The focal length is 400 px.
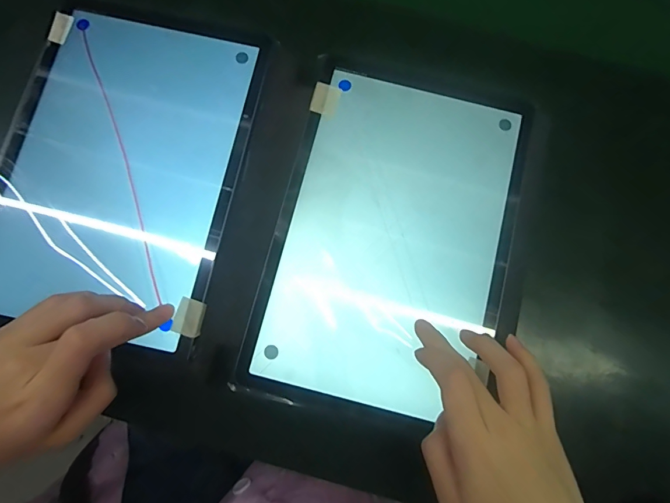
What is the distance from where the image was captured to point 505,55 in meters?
0.38

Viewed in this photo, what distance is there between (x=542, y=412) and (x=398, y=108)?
0.23 metres

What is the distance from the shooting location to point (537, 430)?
8.57 inches

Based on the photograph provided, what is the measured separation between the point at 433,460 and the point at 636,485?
1.699 ft

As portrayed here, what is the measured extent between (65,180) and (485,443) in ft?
1.18

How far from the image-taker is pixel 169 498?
414 millimetres

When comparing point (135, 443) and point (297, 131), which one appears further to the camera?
point (135, 443)

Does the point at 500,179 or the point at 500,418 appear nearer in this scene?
the point at 500,418

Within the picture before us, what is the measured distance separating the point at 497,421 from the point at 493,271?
0.11 m

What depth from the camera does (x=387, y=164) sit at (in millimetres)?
305

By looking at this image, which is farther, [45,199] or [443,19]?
[443,19]

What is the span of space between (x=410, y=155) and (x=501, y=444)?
0.20 metres

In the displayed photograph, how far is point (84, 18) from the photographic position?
1.022ft

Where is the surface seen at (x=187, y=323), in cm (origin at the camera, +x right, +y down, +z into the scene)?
(-10.0, 4.9, 27.3)

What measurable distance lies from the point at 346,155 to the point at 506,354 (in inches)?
6.88

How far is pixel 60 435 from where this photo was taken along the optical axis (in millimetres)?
222

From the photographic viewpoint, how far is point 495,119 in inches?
12.08

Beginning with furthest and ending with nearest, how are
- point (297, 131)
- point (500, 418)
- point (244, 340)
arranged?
point (297, 131) > point (244, 340) > point (500, 418)

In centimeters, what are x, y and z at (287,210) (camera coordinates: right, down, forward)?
(-3.4, -2.9, 29.1)

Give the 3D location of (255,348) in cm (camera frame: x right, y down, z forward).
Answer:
(-5.4, 6.6, 27.5)

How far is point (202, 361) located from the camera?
0.28 metres

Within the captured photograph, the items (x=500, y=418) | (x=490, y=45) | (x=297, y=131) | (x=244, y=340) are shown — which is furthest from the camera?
(x=490, y=45)

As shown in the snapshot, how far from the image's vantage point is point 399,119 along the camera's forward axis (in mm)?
309
